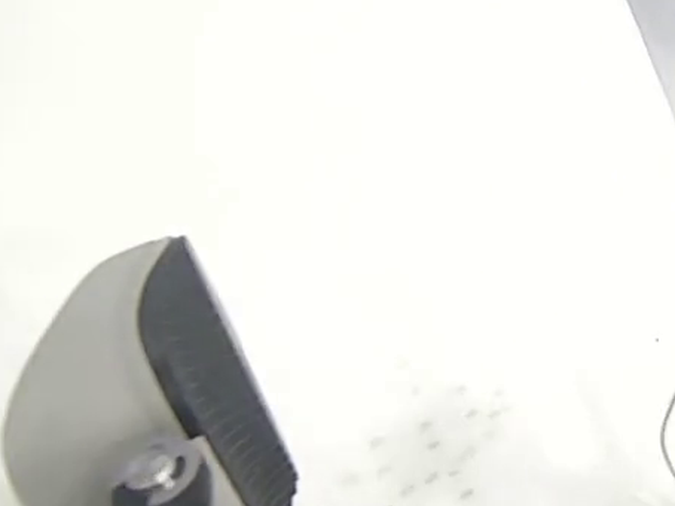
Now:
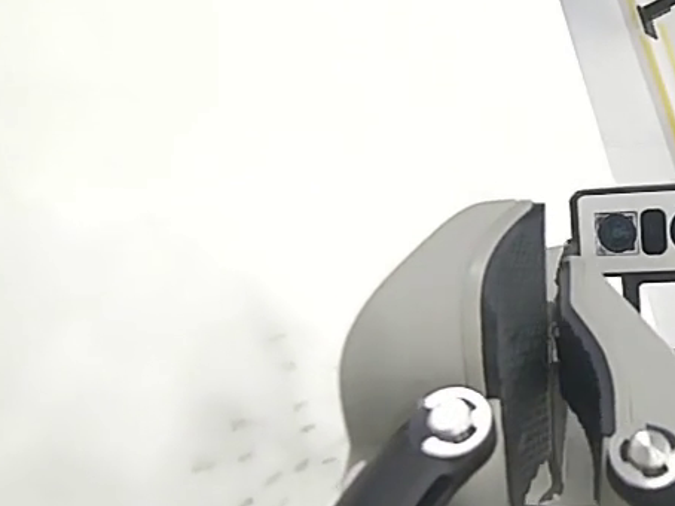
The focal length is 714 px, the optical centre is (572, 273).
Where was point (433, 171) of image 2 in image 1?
[529, 206]
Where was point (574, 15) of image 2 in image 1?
[656, 40]
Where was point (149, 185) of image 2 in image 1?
[288, 243]
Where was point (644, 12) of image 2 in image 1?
out of view
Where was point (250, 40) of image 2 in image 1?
[361, 109]
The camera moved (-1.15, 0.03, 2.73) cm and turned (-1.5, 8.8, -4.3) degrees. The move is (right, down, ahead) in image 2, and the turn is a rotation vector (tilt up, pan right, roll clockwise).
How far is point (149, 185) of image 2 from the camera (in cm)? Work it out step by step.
Match in image 1: (288, 243)
Lens distortion: too large to triangulate
Depth by eye ~ 26.8 cm
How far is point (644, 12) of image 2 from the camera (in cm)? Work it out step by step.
Match in image 1: out of view, so can't triangulate
Depth by eye ~ 305.4 cm
